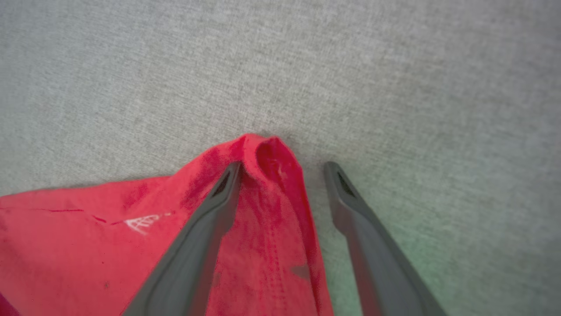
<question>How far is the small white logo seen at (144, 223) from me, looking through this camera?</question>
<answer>Roughly 10.9 cm</answer>
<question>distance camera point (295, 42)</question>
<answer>Roughly 9.5 cm</answer>
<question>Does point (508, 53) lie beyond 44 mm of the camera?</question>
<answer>Yes</answer>
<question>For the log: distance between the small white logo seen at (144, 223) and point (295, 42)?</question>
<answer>Roughly 11.6 cm</answer>
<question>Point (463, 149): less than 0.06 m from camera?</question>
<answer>No</answer>
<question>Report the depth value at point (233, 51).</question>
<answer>Roughly 10.0 cm</answer>
